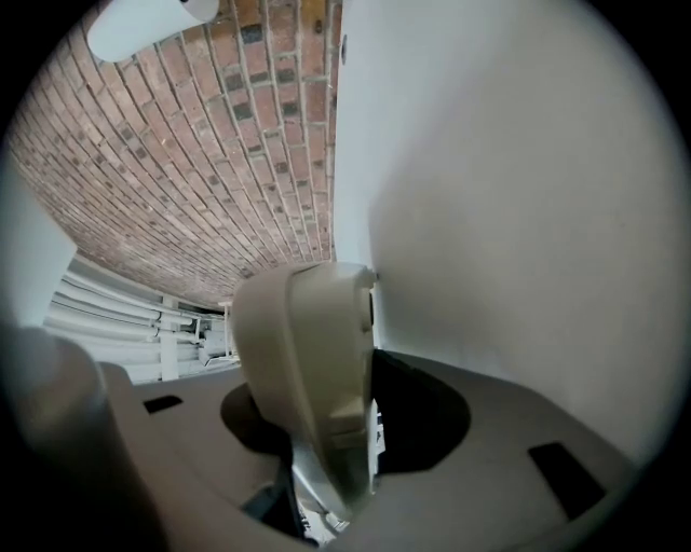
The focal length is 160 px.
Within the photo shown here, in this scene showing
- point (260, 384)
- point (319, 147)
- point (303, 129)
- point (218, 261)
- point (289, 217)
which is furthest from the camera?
point (218, 261)

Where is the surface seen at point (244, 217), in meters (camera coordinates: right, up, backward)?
(-0.411, 0.234, -0.584)

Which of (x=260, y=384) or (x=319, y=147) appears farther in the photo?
(x=319, y=147)

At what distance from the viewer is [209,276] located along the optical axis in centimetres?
100.8

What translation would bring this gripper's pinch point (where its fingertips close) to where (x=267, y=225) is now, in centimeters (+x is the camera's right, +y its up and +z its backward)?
(-33.8, 26.8, -55.8)

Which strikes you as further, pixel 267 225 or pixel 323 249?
pixel 323 249

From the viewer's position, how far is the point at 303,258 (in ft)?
3.31

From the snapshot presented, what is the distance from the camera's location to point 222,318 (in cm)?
203.6

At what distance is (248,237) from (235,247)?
0.12 meters

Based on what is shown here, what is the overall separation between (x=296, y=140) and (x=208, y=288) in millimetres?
1476

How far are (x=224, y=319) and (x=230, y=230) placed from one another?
2106 millimetres

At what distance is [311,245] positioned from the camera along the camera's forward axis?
882mm

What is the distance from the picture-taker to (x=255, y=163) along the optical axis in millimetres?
390

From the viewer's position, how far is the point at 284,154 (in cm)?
38.8

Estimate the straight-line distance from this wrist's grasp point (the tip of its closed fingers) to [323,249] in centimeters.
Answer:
87.5

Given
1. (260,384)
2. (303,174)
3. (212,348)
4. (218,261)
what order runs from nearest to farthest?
(260,384) → (303,174) → (218,261) → (212,348)

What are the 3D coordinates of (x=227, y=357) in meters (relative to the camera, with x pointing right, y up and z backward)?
(-1.149, -0.806, -1.283)

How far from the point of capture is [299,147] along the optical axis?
37.7 cm

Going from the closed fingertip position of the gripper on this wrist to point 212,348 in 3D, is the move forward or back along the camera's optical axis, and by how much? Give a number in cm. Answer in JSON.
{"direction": "forward", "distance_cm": 165.2}

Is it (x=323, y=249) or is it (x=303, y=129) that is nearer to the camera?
(x=303, y=129)

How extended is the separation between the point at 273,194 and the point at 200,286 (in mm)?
1229

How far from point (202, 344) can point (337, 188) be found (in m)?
2.50

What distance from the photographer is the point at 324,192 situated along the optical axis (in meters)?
0.55

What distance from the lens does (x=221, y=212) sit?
0.53 metres

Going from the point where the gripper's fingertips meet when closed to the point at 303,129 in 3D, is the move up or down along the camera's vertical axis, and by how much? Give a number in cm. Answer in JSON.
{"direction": "up", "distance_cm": 42.7}

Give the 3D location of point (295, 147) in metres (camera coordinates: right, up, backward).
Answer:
(-0.139, 0.354, -0.374)

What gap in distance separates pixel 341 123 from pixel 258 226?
1.808 ft
